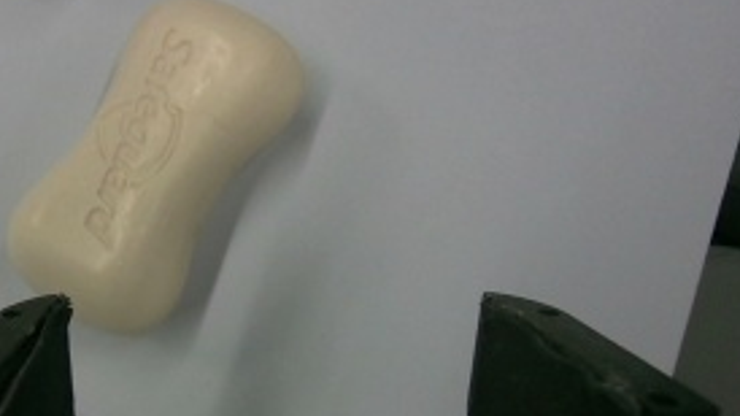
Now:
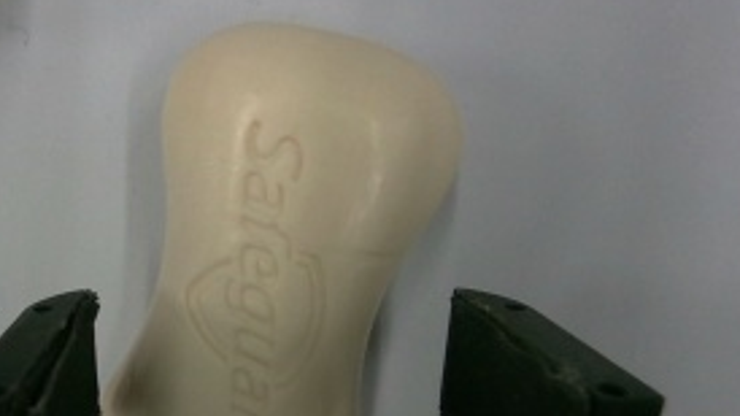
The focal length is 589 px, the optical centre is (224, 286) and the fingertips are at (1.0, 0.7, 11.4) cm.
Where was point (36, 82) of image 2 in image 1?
[71, 20]
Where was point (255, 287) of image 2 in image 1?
[139, 121]
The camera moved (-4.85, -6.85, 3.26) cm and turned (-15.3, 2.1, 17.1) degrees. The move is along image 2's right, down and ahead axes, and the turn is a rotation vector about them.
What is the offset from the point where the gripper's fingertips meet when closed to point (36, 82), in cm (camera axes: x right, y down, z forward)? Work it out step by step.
In image 1: (71, 20)
Lens distortion: small
Corrected for the turn = (71, 20) rotated by (15.3, -2.1, -17.1) degrees = (-91, -128)
Shift in y = -128 − 82 = -210 px
Pixels from centre = -128 − 286 = -414 px
Depth = (focal length × move down − pixels from centre × move ahead) / shift = (589 × (-6.85) − (-414) × 3.26) / (-210) = (-4034.65 − (-1349.64)) / (-210) = -2685.01 / (-210) = 12.8 cm
Right of the camera = (x − centre x) × depth / focal length = (36 − 224) × 12.8 / 589 = -4.1 cm
Down from the camera = (y − centre y) × depth / focal length = (82 − 286) × 12.8 / 589 = -4.4 cm
From the fingertips = (right, down, depth) − fingertips = (-4.1, -4.4, 12.8) − (1.0, 0.7, 11.4) = (-5.1, -5.1, 1.4) cm
Would the fingertips close on that exact spot? no
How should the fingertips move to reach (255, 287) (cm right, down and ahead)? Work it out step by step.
In image 1: (139, 121)
Lens distortion: small
Corrected for the turn = (139, 121) rotated by (15.3, -2.1, -17.1) degrees = (30, -25)
Shift in y = -25 − 287 = -312 px
Pixels from centre = -25 − 286 = -311 px
Depth = (focal length × move down − pixels from centre × move ahead) / shift = (589 × (-6.85) − (-311) × 3.26) / (-312) = (-4034.65 − (-1013.86)) / (-312) = -3020.79 / (-312) = 9.7 cm
Right of the camera = (x − centre x) × depth / focal length = (255 − 224) × 9.7 / 589 = 0.5 cm
Down from the camera = (y − centre y) × depth / focal length = (287 − 286) × 9.7 / 589 = 0.0 cm
From the fingertips = (right, down, depth) − fingertips = (0.5, 0.0, 9.7) − (1.0, 0.7, 11.4) = (-0.5, -0.7, -1.7) cm
Would the fingertips close on that exact spot? maybe
